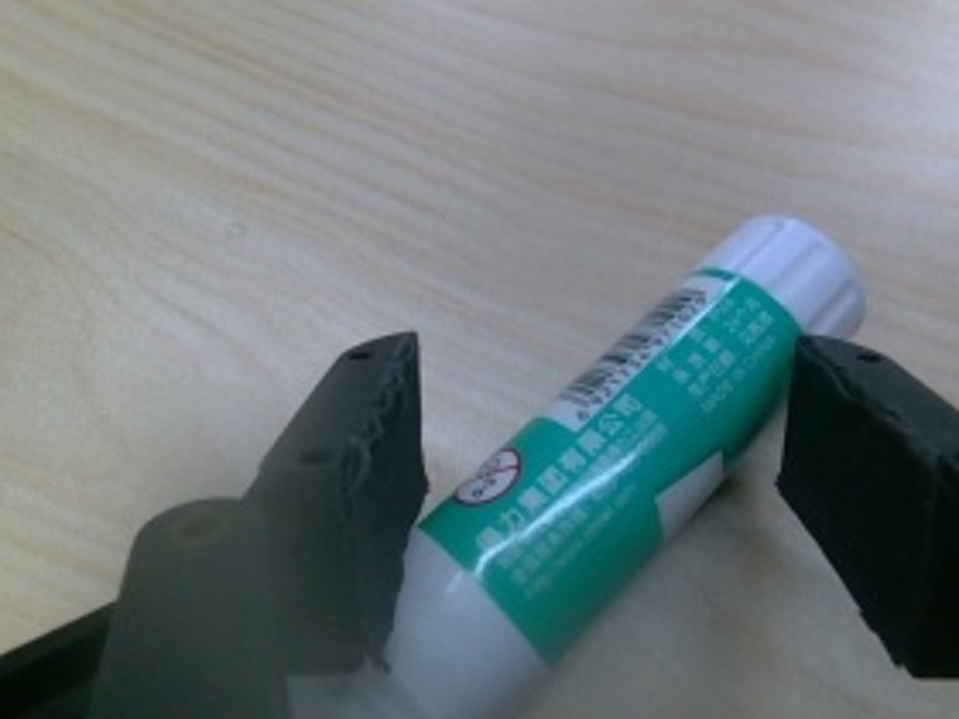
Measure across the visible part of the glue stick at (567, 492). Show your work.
Physical span ≈ 2.5 cm
Edge pixels: (512, 442), (644, 561)
Span in pixels = √((644 − 512)² + (561 − 442)²) = 178 px
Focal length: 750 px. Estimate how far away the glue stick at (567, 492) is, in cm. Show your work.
Depth = focal length × physical span / span in pixels = 750 × 2.5 / 178 = 10.5 cm
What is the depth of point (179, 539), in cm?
6.3
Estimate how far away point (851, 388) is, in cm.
8.1
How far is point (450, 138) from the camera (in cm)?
15.4
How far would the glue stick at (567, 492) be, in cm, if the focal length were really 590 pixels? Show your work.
Depth = focal length × physical span / span in pixels = 590 × 2.5 / 178 = 8.3 cm
